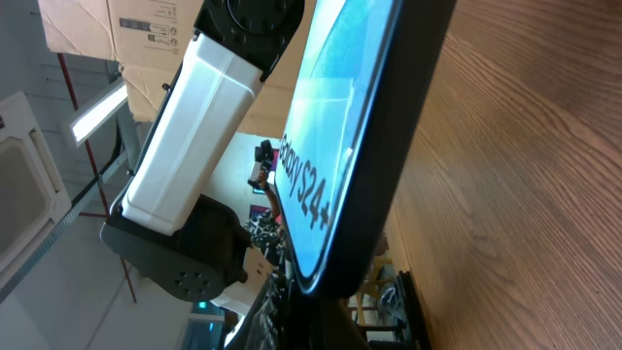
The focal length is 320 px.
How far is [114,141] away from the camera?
3.47 m

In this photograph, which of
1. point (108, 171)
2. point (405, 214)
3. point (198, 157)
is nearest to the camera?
point (198, 157)

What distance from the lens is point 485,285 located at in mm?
352

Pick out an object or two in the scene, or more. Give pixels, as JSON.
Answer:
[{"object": "phone", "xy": [340, 126]}]

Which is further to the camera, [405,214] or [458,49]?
[405,214]

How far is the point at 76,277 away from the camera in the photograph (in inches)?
131.70

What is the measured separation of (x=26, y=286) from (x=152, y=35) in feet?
10.84

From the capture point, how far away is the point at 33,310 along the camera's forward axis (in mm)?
2852

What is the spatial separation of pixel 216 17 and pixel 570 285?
1.111 ft

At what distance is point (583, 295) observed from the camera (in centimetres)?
24.5

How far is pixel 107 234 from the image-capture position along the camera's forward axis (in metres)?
0.28

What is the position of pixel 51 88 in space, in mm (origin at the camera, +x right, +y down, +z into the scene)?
(-2346, -776, 2860)

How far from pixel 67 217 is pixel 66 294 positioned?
0.99 metres

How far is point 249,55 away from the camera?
215 mm

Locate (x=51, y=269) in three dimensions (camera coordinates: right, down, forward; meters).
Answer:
(-2.505, 0.941, 3.055)

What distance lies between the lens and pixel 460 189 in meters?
0.42

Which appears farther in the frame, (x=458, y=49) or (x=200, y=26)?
(x=458, y=49)
